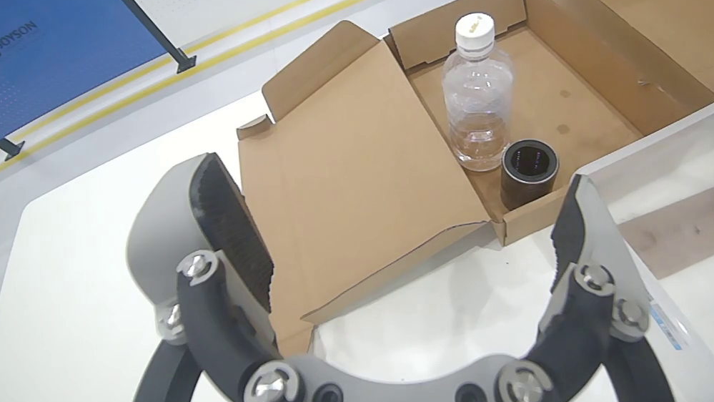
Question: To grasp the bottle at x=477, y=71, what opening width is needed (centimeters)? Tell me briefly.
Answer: Width-wise, the bottle at x=477, y=71 comes in at 6.1 cm.

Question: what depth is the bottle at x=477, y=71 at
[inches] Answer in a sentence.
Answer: From where the picture was taken, the bottle at x=477, y=71 is about 11.5 in away.

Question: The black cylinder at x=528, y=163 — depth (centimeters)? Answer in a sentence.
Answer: The z-distance from the camera to the black cylinder at x=528, y=163 is 33.8 cm.

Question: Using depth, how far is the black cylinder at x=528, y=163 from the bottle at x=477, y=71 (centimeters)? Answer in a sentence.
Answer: A straight line from the black cylinder at x=528, y=163 to the bottle at x=477, y=71 would be 10.9 cm long.

